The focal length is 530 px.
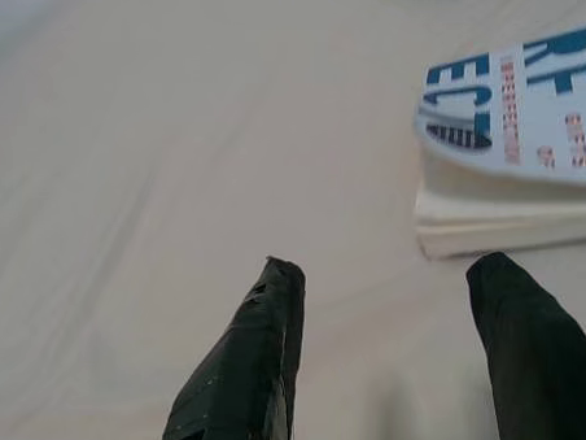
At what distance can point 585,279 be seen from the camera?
0.235 metres

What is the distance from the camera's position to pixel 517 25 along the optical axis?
335mm

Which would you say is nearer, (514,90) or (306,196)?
(514,90)

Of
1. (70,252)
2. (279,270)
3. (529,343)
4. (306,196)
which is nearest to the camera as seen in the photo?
(529,343)

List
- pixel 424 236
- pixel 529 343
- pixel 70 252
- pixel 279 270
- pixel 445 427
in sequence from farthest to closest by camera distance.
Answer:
pixel 70 252 → pixel 424 236 → pixel 445 427 → pixel 279 270 → pixel 529 343

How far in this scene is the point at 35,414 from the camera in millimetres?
361

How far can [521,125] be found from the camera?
264mm

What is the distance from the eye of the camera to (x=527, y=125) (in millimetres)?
263

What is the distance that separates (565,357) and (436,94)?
270 millimetres

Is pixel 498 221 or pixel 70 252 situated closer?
pixel 498 221

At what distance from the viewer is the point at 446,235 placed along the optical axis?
0.277 metres

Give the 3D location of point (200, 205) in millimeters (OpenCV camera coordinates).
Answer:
(-67, -10, 392)

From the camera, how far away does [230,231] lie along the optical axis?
0.363 m

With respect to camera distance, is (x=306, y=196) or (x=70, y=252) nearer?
(x=306, y=196)

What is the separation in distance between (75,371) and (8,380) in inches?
2.53

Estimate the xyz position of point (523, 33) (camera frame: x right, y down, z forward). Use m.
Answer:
(0.147, -0.119, 0.330)

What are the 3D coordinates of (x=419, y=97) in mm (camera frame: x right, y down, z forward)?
(83, -79, 343)

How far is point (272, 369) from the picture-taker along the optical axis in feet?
0.238

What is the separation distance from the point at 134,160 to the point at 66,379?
18.6cm

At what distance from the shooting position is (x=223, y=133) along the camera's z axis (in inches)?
16.66

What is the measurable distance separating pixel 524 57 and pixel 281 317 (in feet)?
0.932

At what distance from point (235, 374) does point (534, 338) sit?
43 mm
